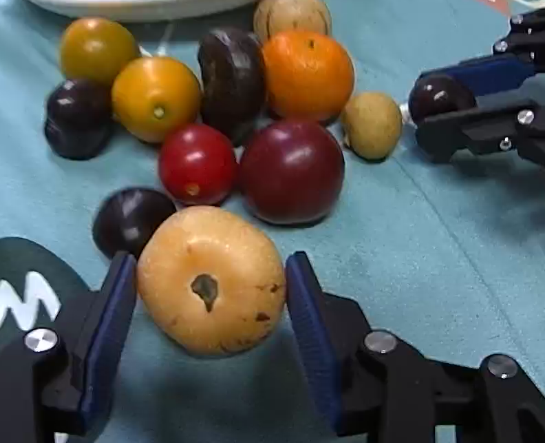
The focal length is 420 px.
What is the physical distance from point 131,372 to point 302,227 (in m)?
0.08

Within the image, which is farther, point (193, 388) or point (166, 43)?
point (166, 43)

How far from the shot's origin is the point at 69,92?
15.0 centimetres

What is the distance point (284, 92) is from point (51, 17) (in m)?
0.16

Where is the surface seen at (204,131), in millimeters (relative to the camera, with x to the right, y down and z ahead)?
(-25, -33, 153)

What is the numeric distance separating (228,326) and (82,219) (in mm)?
79

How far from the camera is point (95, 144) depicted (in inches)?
6.41

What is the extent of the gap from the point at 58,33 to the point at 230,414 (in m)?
0.22

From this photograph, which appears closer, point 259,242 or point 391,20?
point 259,242

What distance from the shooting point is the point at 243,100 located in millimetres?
160

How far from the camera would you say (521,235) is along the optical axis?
0.554 feet

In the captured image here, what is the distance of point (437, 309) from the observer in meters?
0.15

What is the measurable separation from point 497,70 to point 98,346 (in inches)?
7.58

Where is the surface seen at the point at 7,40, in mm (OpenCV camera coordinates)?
(-158, -105, 200)

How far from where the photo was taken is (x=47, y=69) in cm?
19.0

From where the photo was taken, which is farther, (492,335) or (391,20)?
(391,20)

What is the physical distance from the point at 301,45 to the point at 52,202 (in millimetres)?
125

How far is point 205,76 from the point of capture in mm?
165

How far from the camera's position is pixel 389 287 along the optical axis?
0.510 ft

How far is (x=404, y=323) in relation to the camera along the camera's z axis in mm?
149

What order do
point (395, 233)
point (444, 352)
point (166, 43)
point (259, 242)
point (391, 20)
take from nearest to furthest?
point (259, 242)
point (444, 352)
point (395, 233)
point (166, 43)
point (391, 20)

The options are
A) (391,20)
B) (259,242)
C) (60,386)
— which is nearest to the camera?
(60,386)

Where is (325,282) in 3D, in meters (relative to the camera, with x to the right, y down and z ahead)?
(0.020, 0.023, 0.155)
